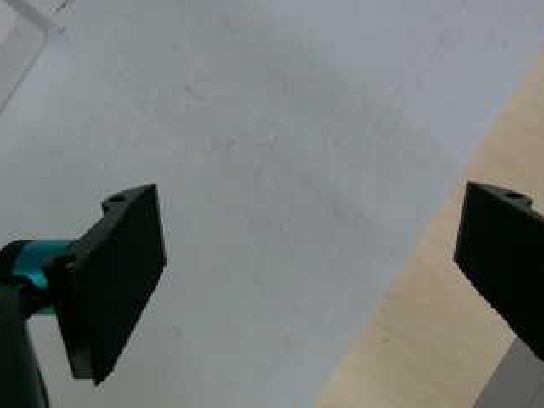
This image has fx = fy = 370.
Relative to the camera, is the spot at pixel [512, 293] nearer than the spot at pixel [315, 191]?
Yes.
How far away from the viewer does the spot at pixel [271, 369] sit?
24.7 cm.
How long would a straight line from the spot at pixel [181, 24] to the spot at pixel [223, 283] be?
16.9 cm.
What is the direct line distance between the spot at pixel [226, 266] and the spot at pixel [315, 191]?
7.6 cm.
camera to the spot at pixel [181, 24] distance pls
23.6 cm.
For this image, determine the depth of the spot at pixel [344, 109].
24.6 cm.
